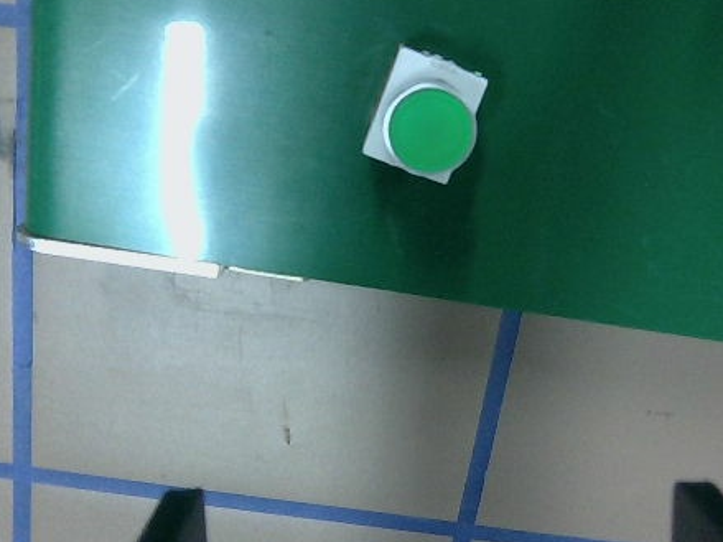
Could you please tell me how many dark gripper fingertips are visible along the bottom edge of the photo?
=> Two dark gripper fingertips are visible along the bottom edge.
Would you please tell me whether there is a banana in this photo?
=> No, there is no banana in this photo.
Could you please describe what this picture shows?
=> The picture shows a round green button on a white base resting on a shiny green surface, above a pale floor marked with blue lines, with dark gripper fingertips at the bottom edge.
With the button at pixel x=427, y=130 as zero, what's the depth of the spot at pixel x=229, y=320?
=> Around 12.1 cm.
